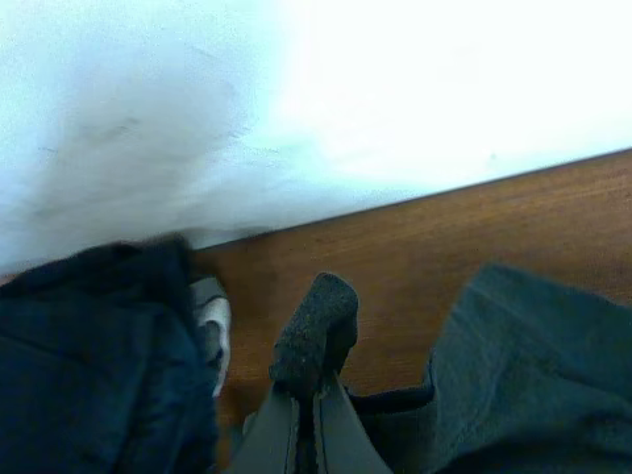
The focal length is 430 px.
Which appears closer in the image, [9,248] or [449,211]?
[449,211]

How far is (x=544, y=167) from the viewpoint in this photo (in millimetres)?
294

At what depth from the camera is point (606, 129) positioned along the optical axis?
25.8cm

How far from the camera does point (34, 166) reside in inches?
9.85

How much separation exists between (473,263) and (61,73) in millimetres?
260

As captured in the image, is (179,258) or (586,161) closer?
(586,161)

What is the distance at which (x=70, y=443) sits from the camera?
293 mm

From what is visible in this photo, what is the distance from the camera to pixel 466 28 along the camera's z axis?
7.02 inches

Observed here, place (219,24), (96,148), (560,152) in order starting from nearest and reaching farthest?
(219,24), (96,148), (560,152)

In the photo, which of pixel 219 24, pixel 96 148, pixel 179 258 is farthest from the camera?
pixel 179 258

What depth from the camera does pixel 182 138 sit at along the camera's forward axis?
23.7 centimetres

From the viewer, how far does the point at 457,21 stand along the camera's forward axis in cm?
17.5

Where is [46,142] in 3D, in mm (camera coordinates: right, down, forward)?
(-146, -51, 229)

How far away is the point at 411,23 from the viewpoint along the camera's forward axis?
0.174 m

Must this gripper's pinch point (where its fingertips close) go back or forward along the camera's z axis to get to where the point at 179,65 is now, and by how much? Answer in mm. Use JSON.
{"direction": "forward", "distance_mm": 90}

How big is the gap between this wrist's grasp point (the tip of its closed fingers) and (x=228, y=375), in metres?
0.266

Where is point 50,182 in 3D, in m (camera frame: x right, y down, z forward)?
(-0.169, -0.035, 0.270)

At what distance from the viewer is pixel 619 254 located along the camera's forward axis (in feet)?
0.854

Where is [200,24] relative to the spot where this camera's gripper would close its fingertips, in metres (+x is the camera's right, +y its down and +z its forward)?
(-0.043, -0.117, 0.071)

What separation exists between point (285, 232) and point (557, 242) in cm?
20.2

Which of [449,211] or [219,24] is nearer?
[219,24]

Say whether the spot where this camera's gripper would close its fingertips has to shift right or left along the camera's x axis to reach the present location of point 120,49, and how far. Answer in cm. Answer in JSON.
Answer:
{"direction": "left", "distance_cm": 7.8}

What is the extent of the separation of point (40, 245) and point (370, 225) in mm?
286

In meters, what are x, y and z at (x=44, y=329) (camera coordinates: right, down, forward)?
(-0.217, 0.074, 0.337)

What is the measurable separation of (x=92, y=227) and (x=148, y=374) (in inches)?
5.05
